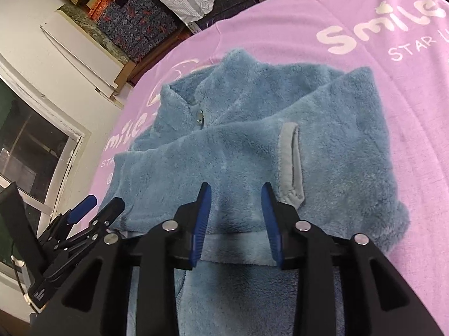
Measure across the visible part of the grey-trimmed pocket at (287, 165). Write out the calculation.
Physical size ≈ 1.6 cm
Edges: (278, 166), (301, 165)
Size in the image = √((301 - 278)² + (166 - 165)²) = 23 px
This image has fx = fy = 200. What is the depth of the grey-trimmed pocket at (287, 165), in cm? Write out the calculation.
Depth = focal length × physical size / size in the image = 200 × 1.6 / 23 = 13.9 cm
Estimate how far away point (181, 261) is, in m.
0.06
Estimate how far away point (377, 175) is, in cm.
9.8
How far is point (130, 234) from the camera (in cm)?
19.3
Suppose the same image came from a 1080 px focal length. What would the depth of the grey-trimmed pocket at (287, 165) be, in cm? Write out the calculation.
Depth = focal length × physical size / size in the image = 1080 × 1.6 / 23 = 75.1 cm
